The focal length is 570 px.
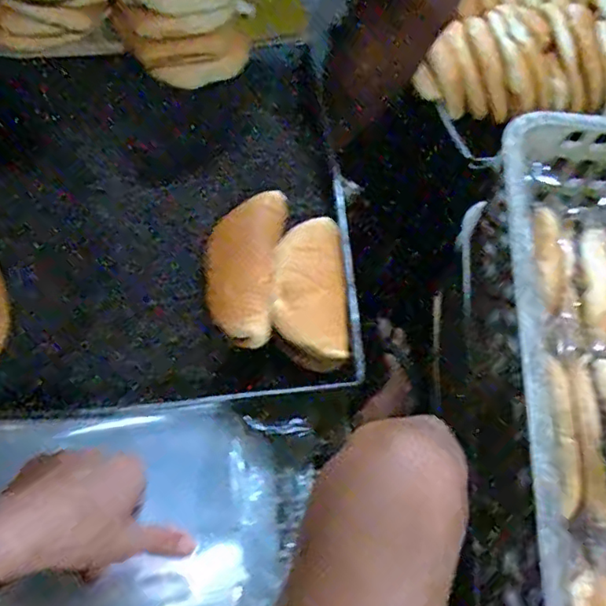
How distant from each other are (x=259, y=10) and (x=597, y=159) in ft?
1.42

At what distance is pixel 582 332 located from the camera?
527 mm

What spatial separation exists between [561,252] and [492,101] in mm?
299

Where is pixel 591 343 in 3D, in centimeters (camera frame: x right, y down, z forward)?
(26.6, 3.7, 52.3)

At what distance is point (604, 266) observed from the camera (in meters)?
0.54

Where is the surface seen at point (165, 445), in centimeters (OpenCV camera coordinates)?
(-11.7, 12.1, 49.0)

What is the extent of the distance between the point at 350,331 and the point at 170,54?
39.6cm

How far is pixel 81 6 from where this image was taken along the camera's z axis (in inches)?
25.99

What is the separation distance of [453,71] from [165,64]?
0.36 meters

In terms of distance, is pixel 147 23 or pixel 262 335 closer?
pixel 262 335

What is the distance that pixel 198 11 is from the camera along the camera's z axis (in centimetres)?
64.2

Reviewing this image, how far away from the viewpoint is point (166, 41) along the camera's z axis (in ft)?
2.13

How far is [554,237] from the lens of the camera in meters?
0.53

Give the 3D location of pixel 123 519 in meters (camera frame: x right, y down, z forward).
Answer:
(-0.120, 0.145, 0.387)

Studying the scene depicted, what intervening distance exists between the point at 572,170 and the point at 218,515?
47.1cm

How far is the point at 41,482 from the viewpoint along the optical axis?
37.4 cm

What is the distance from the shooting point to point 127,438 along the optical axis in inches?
19.08

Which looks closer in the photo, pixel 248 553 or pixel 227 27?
pixel 248 553

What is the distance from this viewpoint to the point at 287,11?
69.8cm

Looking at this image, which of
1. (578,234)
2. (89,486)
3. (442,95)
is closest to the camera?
(89,486)

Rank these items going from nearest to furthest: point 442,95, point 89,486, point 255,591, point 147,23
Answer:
1. point 89,486
2. point 255,591
3. point 147,23
4. point 442,95

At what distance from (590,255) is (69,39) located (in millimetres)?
622
